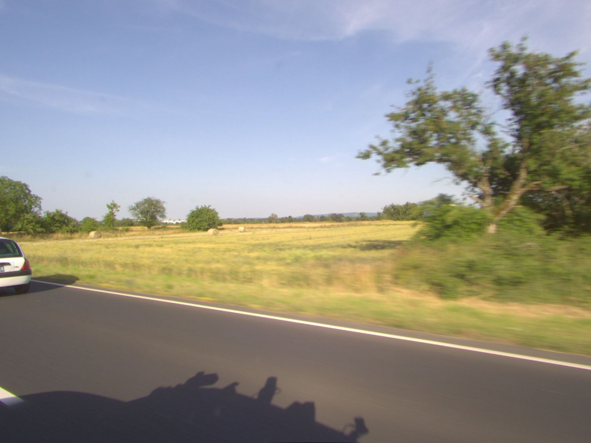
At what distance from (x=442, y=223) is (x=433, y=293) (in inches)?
268

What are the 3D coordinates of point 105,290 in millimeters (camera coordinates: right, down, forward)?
(-4761, 1674, 9295)

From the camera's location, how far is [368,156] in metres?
16.1

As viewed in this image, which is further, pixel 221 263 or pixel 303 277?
pixel 221 263

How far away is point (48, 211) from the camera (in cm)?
6879

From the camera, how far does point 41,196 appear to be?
71.5 m

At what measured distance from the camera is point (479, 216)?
549 inches

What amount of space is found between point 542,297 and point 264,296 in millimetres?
6337

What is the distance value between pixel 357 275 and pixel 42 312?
23.9 feet

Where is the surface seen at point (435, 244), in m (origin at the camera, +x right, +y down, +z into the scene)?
(5.45, 0.84, 13.84)

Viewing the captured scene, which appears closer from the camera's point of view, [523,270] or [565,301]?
[565,301]

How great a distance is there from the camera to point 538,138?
49.9ft

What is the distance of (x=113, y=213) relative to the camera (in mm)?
77790

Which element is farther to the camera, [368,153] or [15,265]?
[368,153]

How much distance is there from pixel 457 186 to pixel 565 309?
30.0ft

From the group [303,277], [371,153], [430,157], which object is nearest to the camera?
[303,277]

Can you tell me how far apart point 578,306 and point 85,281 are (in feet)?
41.2

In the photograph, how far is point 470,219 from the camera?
573 inches

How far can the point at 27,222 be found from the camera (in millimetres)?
59667

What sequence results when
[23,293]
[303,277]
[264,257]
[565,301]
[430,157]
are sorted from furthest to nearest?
[264,257] > [430,157] > [303,277] > [23,293] > [565,301]

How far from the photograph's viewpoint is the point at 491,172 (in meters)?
18.4

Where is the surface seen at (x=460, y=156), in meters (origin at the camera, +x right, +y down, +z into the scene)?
(6.90, -2.60, 14.90)

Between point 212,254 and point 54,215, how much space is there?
2525 inches
